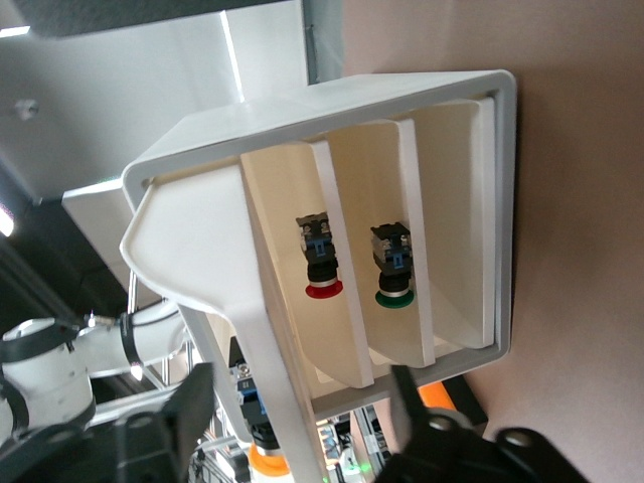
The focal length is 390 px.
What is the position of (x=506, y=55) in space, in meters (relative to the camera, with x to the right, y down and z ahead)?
(0.143, -0.149, 0.304)

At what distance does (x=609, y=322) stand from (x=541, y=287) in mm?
65

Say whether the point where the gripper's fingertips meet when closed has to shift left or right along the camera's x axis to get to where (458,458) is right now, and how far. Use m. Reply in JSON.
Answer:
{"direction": "right", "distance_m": 0.045}

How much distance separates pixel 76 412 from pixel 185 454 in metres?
0.571

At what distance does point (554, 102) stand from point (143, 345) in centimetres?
60.3

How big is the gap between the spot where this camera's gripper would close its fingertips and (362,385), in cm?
24.7

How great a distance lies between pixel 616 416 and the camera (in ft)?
0.939

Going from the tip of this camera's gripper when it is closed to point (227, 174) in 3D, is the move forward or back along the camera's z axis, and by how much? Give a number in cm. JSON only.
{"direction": "forward", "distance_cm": 9.1}

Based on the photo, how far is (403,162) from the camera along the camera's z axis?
0.311 metres

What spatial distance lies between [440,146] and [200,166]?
8.54 inches

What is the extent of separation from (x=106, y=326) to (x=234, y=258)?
560mm

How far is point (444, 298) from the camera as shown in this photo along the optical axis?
0.459 m

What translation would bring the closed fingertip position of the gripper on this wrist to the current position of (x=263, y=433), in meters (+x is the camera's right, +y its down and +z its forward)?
(-0.025, 0.044, 0.055)

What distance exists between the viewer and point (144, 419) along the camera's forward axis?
0.111m

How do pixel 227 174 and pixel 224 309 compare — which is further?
pixel 227 174

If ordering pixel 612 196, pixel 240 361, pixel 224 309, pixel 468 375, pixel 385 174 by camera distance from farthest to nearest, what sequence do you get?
pixel 468 375 → pixel 385 174 → pixel 612 196 → pixel 240 361 → pixel 224 309

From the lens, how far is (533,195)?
0.313 m

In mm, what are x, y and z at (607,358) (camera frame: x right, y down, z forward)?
(205, 82, 280)

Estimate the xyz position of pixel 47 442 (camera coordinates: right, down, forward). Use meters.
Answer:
(-0.072, 0.051, 0.100)

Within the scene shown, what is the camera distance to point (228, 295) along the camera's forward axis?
0.430 ft

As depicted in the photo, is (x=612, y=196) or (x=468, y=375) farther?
(x=468, y=375)

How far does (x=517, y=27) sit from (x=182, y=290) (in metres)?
0.300

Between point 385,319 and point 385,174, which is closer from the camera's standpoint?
point 385,174

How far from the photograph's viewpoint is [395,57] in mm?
498

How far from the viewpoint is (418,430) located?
111 millimetres

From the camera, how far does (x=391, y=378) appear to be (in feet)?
0.472

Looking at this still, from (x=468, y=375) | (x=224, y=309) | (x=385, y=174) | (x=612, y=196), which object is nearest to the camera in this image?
(x=224, y=309)
